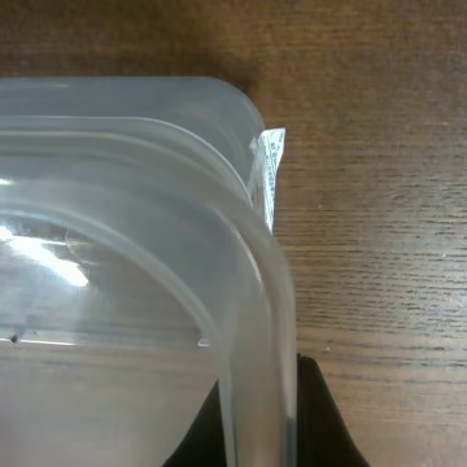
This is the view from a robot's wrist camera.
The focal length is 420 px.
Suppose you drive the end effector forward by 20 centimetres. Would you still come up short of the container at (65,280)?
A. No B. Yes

A

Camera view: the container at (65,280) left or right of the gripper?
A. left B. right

A

